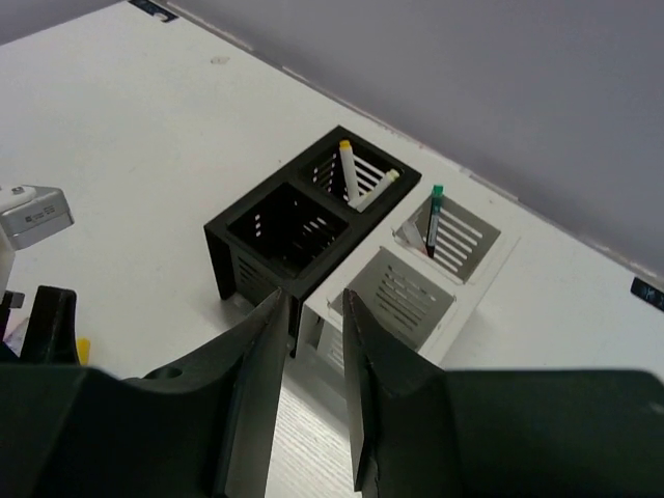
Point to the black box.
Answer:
(260, 244)

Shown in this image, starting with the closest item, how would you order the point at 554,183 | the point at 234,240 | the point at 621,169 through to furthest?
1. the point at 234,240
2. the point at 621,169
3. the point at 554,183

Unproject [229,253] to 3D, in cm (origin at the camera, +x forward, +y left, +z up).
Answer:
(36.2, 9.1, 0.1)

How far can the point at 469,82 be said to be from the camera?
55.3 cm

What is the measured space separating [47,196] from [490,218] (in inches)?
13.78

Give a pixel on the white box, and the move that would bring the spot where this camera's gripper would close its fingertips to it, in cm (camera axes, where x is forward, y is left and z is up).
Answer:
(415,301), offset (21.8, -8.1, -2.5)

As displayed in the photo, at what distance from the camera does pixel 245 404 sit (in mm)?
78

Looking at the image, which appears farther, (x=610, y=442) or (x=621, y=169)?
(x=621, y=169)

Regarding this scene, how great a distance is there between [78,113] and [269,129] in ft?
0.91

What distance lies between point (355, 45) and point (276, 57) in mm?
186

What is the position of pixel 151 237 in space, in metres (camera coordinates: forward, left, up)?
(0.480, 0.214, 0.021)

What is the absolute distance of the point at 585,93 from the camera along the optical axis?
0.47 metres

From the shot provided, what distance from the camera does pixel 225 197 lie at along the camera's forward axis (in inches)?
20.72

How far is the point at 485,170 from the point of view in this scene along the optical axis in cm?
62.5

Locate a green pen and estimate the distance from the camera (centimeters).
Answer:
[435, 218], 39.2 centimeters

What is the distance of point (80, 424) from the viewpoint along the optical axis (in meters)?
0.03

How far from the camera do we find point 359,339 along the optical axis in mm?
98

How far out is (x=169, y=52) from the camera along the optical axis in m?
0.69

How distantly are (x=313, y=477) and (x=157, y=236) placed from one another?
31.7cm

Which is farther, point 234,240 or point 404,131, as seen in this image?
point 404,131
